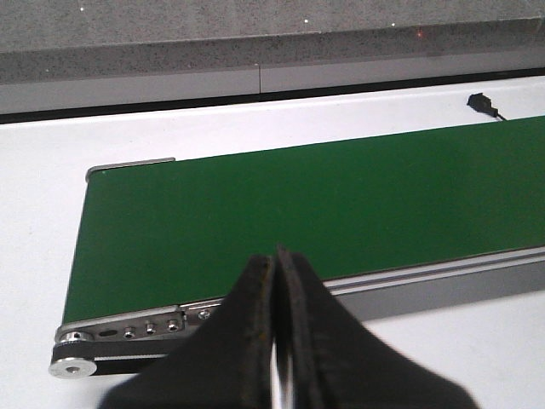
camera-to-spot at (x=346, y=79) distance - 587 millimeters
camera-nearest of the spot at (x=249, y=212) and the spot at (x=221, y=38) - the spot at (x=249, y=212)
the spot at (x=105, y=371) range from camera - 276 millimeters
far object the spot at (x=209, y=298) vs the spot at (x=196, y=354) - the spot at (x=209, y=298)
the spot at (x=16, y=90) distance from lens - 524 millimeters
